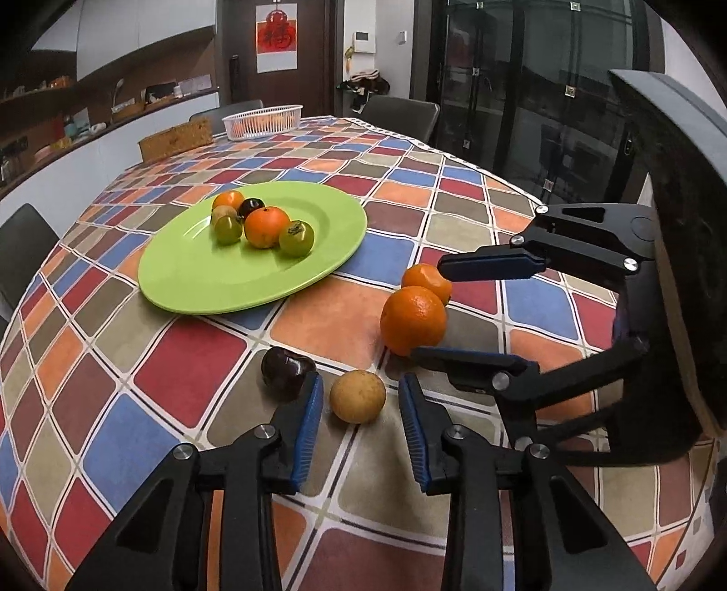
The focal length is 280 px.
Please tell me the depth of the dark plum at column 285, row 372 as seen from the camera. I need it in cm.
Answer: About 13.1 centimeters.
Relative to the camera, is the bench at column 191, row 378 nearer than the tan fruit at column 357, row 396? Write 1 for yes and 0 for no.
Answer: 0
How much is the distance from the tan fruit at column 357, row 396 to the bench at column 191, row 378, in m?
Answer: About 0.105 meters.
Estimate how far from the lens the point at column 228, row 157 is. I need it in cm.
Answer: About 50.3 centimeters.
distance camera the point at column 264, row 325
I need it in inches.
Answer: About 6.9 inches.
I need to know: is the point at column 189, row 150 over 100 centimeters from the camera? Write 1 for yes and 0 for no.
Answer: 0
